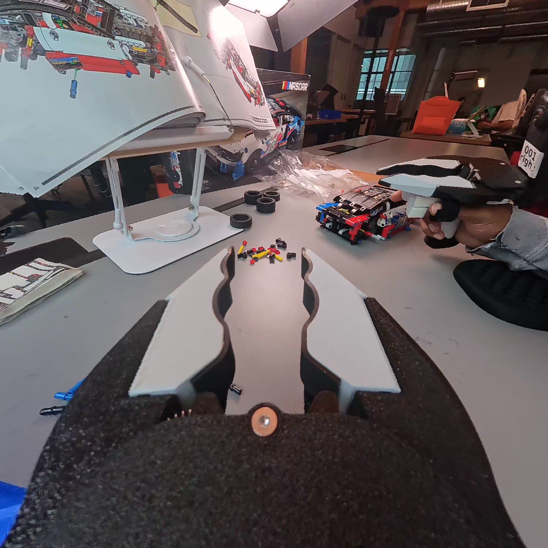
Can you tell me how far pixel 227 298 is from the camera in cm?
9.9

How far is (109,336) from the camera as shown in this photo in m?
0.236

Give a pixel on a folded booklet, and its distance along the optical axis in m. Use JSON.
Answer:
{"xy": [32, 281], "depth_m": 0.283}

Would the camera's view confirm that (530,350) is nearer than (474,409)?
No

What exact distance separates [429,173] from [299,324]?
0.896 ft

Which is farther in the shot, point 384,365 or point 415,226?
point 415,226

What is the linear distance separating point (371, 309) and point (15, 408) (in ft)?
0.897

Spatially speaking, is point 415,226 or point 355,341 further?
point 415,226

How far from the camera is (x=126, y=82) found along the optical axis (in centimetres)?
22.5

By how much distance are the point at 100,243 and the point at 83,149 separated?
0.204 metres

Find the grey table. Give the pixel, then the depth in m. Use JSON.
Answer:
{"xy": [385, 296], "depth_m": 0.301}

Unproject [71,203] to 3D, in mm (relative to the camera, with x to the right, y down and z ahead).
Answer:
(-1762, -617, 2001)

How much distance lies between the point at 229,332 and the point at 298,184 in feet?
1.960

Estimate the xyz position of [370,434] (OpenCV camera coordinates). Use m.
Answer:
(0.021, 0.035, 0.050)

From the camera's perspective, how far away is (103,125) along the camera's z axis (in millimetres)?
218

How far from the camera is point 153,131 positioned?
0.907 ft

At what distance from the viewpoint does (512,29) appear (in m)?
4.319

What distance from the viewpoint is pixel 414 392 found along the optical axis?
6.2cm

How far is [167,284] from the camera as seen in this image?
30.7 cm

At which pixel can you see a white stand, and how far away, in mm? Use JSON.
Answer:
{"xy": [166, 237], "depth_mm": 391}
